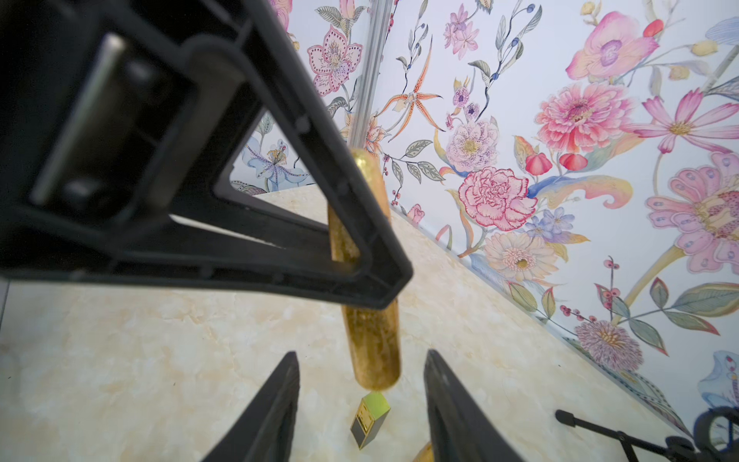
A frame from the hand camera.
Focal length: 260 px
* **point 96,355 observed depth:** 32 centimetres.
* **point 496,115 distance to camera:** 53 centimetres.
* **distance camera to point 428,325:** 46 centimetres.
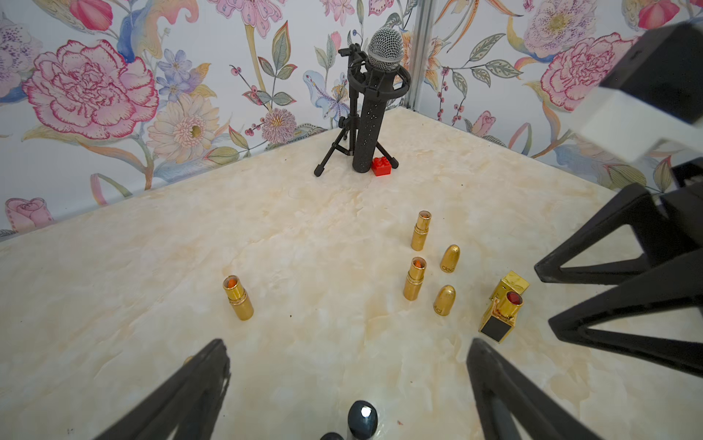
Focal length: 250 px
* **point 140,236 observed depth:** 38 centimetres.
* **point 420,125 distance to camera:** 69 centimetres.
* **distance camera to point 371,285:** 32 centimetres.
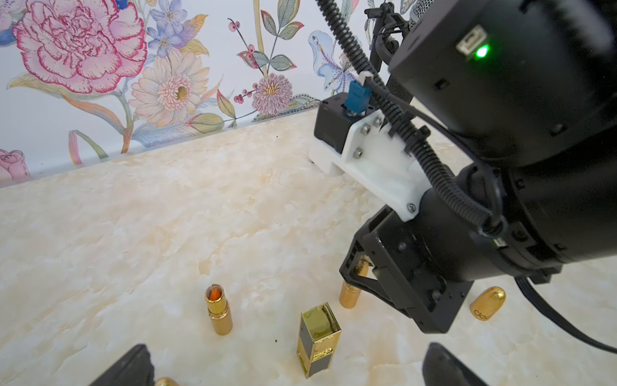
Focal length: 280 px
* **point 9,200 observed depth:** 36 centimetres.
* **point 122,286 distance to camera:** 29 centimetres.
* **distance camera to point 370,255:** 17 centimetres.
